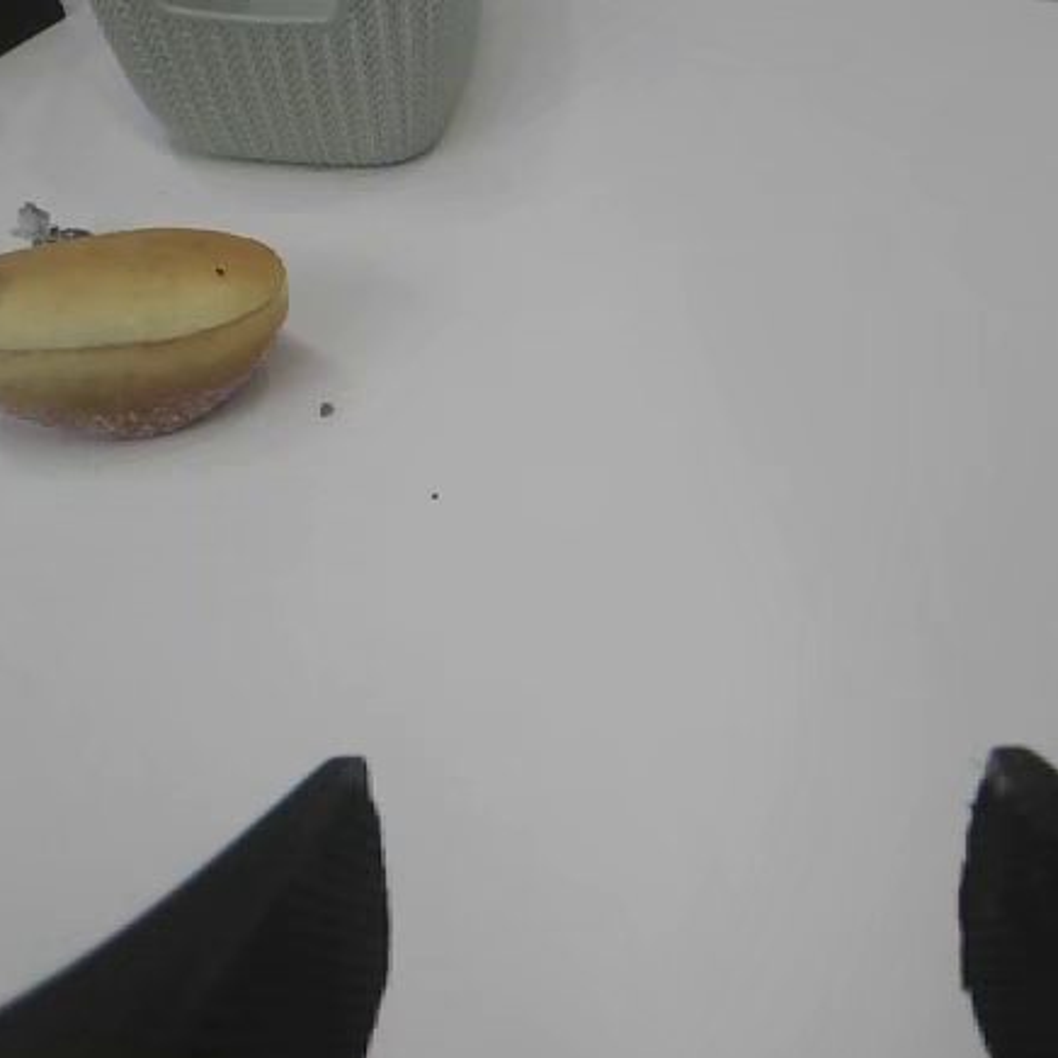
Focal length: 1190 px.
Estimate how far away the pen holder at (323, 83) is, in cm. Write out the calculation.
Real size ≈ 13.4 cm
Edge pixels: (132, 82), (464, 82)
Size in pixels = 464 - 132 = 332 px
Depth = focal length · real size / size in pixels = 1190 · 13.4 / 332 = 48.0 cm
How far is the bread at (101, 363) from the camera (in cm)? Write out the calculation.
Real size ≈ 6.6 cm
Edge pixels: (89, 237), (109, 435)
Size in pixels = √((109 - 89)² + (435 - 237)²) = 199 px
Depth = focal length · real size / size in pixels = 1190 · 6.6 / 199 = 39.5 cm
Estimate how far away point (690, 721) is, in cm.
37.1
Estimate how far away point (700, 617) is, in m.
0.395
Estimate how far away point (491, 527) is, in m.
0.412
